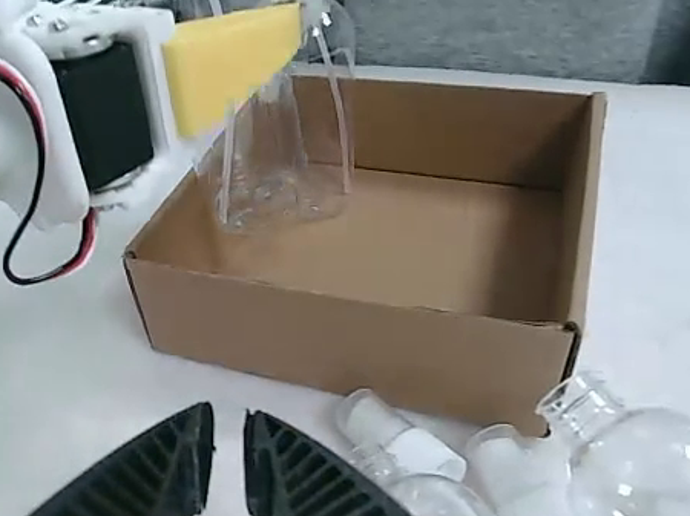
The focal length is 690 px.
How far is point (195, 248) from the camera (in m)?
0.291
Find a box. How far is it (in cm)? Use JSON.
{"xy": [371, 342], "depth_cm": 22.7}
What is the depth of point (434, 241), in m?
0.309
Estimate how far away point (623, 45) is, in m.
0.379
